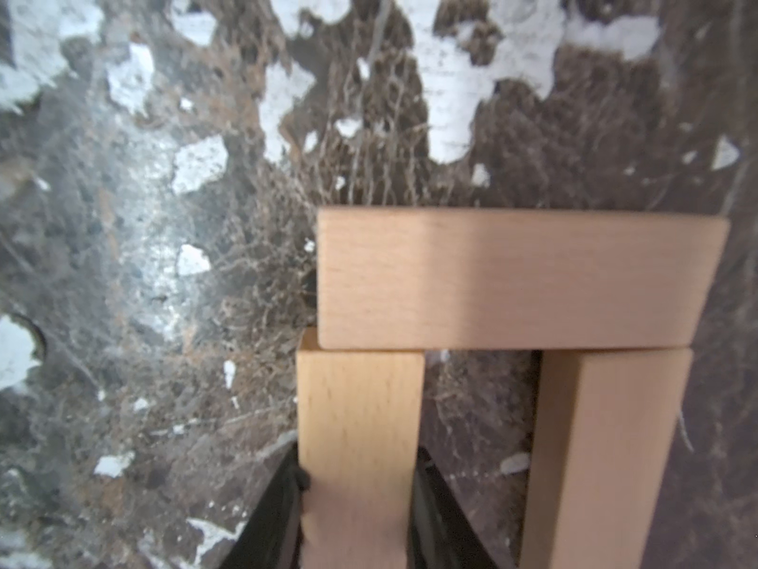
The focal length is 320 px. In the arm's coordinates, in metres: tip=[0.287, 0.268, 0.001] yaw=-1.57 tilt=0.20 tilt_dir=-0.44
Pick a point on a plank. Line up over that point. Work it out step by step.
Plank: pixel (434, 277)
Going straight down, the gripper lands at: (356, 467)
Gap right in the picture ≈ 0.015 m
Gap up in the picture ≈ 0.058 m
Picture right, in the arm's axes = (cos(yaw), sin(yaw)) = (cos(-1.57), sin(-1.57)) = (0.001, -1.000)
Picture up, in the arm's axes = (-sin(yaw), cos(yaw)) = (1.000, 0.001)
Move = gap right × picture right + gap up × picture up = 0.015 × (0.001, -1.000) + 0.058 × (1.000, 0.001) = (0.058, -0.015) m
Target = tip + move = (0.287, 0.268) + (0.058, -0.015) = (0.345, 0.253) m
Distance to move = √(0.058² + (-0.015)²) = 0.060 m
Lined up to begin with (within 0.02 m)? 0.060 ≥ 0.02, so no
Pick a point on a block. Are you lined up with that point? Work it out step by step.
Block: pixel (608, 396)
Going straight down, the gripper lands at: (356, 467)
Gap right in the picture ≈ 0.061 m
Gap up in the picture ≈ 0.029 m
Picture right, in the arm's axes = (cos(yaw), sin(yaw)) = (cos(-1.57), sin(-1.57)) = (0.001, -1.000)
Picture up, in the arm's axes = (-sin(yaw), cos(yaw)) = (1.000, 0.001)
Move = gap right × picture right + gap up × picture up = 0.061 × (0.001, -1.000) + 0.029 × (1.000, 0.001) = (0.029, -0.061) m
Target = tip + move = (0.287, 0.268) + (0.029, -0.061) = (0.316, 0.207) m
Distance to move = √(0.029² + (-0.061)²) = 0.068 m
Lined up (within 0.02 m)? 0.068 ≥ 0.02, so no
